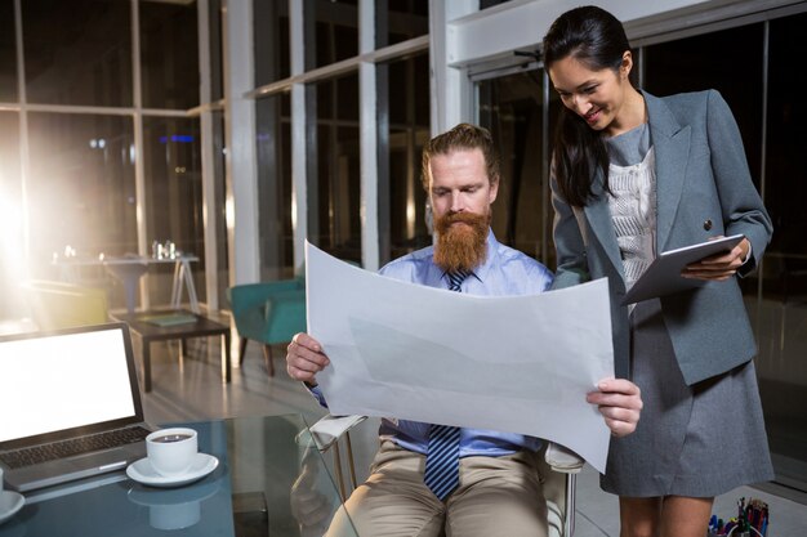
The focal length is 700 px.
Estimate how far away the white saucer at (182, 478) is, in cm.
147.2
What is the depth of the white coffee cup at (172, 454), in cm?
146.3
